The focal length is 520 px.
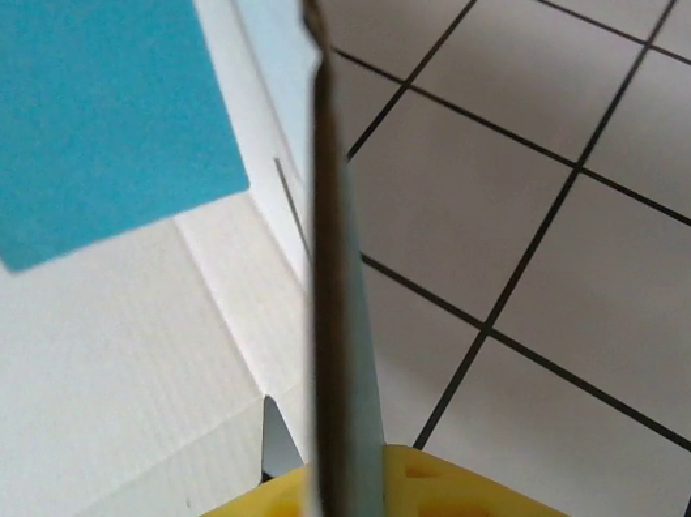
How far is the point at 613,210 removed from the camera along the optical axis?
244 millimetres

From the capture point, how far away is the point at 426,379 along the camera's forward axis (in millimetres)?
211

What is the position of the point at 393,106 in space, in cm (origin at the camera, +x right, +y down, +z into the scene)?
(2.6, -8.0, 27.6)

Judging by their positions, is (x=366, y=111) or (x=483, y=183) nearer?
(x=483, y=183)

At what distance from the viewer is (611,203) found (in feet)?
0.805

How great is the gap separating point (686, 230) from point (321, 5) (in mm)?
233

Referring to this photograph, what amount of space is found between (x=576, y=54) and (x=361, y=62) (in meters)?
0.121

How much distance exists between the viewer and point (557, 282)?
22.8cm

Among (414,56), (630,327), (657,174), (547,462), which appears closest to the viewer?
(547,462)

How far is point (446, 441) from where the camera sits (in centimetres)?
20.0

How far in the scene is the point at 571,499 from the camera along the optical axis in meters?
0.188

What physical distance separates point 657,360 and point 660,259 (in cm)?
5.0

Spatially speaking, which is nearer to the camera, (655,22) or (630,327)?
(630,327)

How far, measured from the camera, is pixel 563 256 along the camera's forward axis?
0.767 feet

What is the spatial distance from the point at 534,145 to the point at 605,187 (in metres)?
0.040

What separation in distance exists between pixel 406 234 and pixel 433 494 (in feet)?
0.585

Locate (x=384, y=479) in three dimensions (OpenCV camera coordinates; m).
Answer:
(0.006, 0.032, 0.073)

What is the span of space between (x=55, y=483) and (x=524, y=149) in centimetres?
25.3

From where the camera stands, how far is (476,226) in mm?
242

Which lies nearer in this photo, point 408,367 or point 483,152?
point 408,367

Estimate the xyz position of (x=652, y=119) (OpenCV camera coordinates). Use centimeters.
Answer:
(16.1, -7.3, 26.7)

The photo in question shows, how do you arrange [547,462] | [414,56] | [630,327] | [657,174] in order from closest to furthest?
[547,462]
[630,327]
[657,174]
[414,56]

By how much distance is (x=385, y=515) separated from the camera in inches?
2.50
